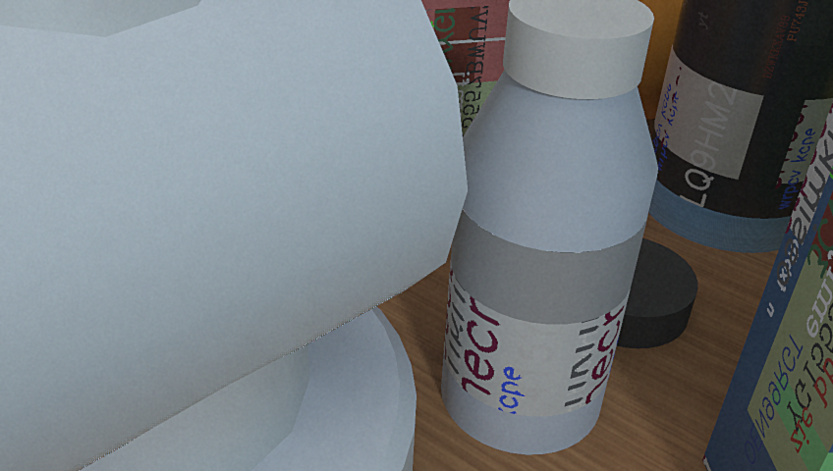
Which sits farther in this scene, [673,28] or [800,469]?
[673,28]

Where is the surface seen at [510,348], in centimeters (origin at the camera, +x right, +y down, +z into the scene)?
(2.3, 2.7, 20.5)

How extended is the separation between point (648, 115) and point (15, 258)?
29.8 centimetres

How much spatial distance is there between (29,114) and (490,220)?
0.338 feet

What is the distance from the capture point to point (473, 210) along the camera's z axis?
0.193 m

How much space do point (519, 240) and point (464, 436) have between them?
69mm

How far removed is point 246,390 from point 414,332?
10.5cm

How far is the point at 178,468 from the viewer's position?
0.162 metres

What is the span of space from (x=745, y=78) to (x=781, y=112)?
0.053ft

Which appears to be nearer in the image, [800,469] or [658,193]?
[800,469]

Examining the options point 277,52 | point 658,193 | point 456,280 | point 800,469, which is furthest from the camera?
point 658,193

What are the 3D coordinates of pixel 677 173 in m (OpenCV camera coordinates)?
(0.092, -0.022, 0.300)

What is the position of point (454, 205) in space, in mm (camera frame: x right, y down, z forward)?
(7, -6, 162)

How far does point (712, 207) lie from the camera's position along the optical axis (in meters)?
0.296

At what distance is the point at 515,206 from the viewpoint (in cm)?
18.2

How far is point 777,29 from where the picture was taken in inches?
10.07

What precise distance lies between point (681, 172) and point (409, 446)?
16.2 cm

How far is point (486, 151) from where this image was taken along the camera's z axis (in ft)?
0.609

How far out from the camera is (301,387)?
7.42 inches

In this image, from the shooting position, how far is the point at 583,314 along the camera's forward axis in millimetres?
198

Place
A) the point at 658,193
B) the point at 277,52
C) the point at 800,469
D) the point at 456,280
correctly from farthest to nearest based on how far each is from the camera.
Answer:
the point at 658,193 > the point at 456,280 > the point at 800,469 > the point at 277,52

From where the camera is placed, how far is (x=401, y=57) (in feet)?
0.482
